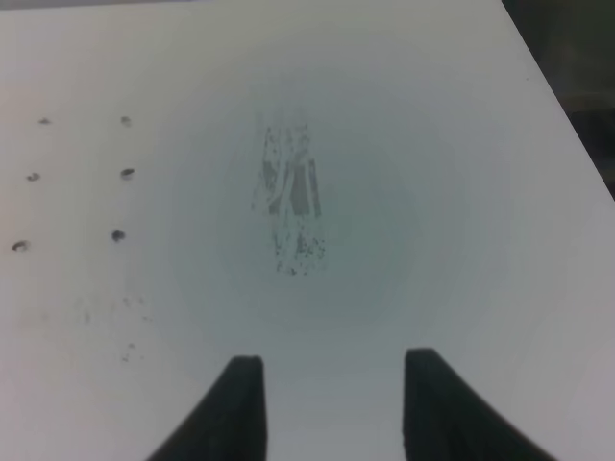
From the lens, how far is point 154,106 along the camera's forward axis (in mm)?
550

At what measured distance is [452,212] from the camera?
470mm

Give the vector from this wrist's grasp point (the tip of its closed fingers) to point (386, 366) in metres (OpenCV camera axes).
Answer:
(0.049, 0.057, 0.266)

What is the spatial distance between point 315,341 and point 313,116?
236 millimetres

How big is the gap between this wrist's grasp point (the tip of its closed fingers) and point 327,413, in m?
0.260

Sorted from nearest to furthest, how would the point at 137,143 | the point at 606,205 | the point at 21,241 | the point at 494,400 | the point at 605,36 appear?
the point at 494,400 → the point at 21,241 → the point at 606,205 → the point at 137,143 → the point at 605,36

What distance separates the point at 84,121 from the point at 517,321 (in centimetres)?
40.8

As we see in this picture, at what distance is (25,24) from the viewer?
2.079ft

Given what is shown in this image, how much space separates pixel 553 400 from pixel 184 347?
312mm

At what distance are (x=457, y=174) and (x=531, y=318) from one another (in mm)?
143

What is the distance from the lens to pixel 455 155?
1.685ft

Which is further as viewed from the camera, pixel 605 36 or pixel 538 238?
pixel 605 36

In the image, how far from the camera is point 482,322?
1.340 ft

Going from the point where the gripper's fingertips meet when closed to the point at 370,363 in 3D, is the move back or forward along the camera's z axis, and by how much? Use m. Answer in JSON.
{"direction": "forward", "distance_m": 0.267}

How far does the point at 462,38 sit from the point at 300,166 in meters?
0.262

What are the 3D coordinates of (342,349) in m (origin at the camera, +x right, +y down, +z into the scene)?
(0.025, 0.078, 0.393)

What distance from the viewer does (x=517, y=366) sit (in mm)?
389

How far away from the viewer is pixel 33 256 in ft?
1.437

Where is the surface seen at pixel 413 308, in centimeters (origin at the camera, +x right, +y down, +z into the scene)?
(7.7, 5.3, 41.3)

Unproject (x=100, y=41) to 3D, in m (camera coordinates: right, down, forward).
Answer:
(-0.215, -0.203, 0.615)

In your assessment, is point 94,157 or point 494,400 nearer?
point 494,400

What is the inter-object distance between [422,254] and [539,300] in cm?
8.8

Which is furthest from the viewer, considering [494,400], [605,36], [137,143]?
[605,36]

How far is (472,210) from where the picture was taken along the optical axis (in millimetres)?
472

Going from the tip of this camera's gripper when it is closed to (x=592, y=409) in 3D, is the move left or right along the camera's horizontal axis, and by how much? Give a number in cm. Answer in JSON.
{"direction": "right", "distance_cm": 4.4}

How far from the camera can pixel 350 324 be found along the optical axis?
40.4 centimetres
